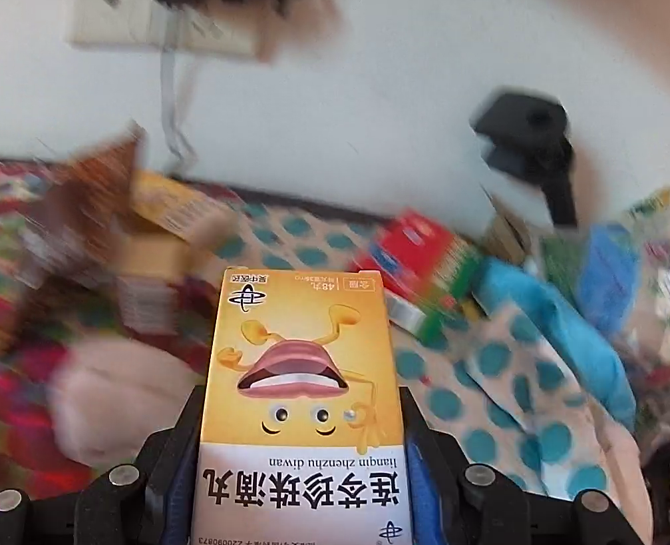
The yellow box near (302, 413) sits 0.09 m from the camera.
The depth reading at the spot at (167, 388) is 0.16 m.
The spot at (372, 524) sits 0.08 m from the camera.
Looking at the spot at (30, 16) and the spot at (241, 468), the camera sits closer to the spot at (241, 468).
